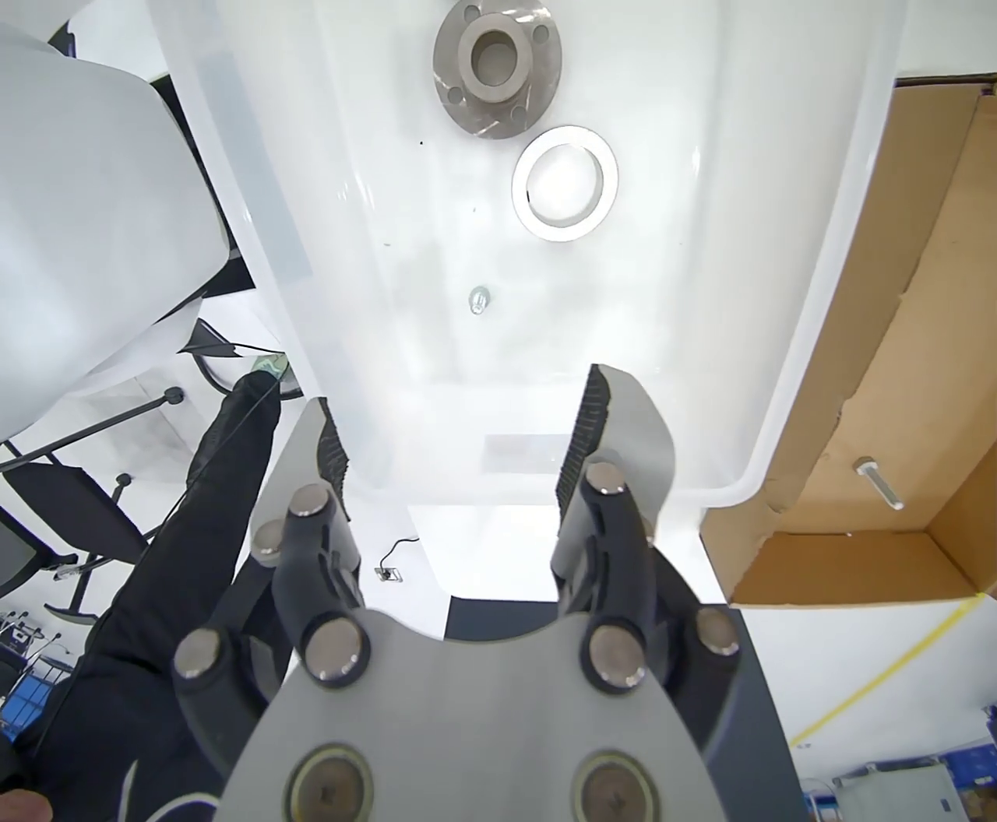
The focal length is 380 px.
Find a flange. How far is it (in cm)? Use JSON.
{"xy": [539, 86], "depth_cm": 15.5}
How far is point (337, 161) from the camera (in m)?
0.19
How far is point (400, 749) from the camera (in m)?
0.05
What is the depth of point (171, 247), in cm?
24.2
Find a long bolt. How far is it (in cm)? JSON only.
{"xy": [878, 484], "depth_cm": 24.6}
